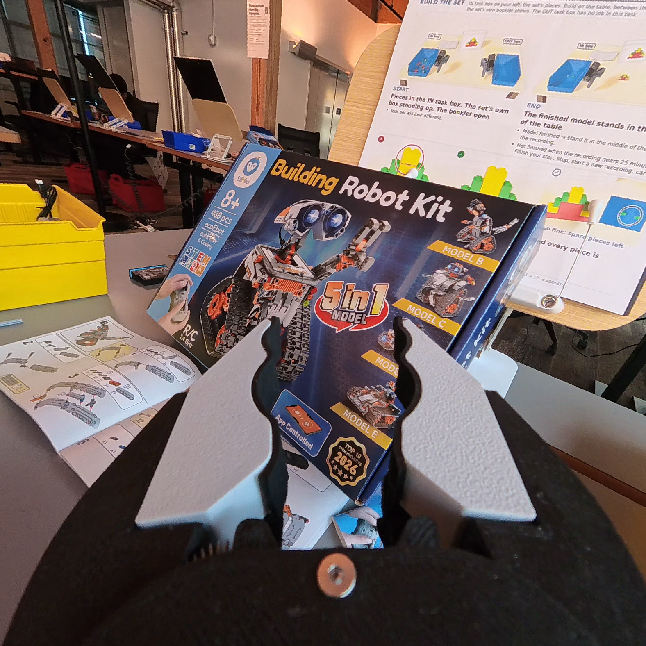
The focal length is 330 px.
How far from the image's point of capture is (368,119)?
0.370 m

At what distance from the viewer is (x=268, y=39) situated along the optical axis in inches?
120.49

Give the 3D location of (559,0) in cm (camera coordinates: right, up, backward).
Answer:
(20.5, 27.4, -29.2)

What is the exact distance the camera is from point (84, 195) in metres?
3.966

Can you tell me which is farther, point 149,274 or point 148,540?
point 149,274

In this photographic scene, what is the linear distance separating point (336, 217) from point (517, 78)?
0.210 metres

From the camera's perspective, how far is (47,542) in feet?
0.640

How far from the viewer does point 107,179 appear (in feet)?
12.112

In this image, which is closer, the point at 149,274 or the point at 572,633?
the point at 572,633

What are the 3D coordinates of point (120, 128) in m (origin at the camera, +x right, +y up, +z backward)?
(-1.775, 1.708, -3.212)

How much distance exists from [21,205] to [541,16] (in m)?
0.683

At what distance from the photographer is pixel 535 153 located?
11.70 inches

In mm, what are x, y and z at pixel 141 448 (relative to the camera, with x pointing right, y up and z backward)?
(-41, -29, -76)

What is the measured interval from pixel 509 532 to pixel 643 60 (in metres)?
0.392

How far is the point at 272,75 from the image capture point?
324.0 cm

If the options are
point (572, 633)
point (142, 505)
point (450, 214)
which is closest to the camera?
point (572, 633)

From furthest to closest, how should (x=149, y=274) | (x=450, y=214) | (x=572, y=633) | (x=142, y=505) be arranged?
(x=149, y=274) > (x=450, y=214) > (x=142, y=505) > (x=572, y=633)

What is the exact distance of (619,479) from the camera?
11.10 inches

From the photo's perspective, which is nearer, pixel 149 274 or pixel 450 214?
pixel 450 214

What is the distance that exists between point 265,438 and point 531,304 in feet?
0.944

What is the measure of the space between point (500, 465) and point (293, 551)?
0.151ft

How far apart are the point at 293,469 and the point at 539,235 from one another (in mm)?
249

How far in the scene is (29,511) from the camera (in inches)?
8.26
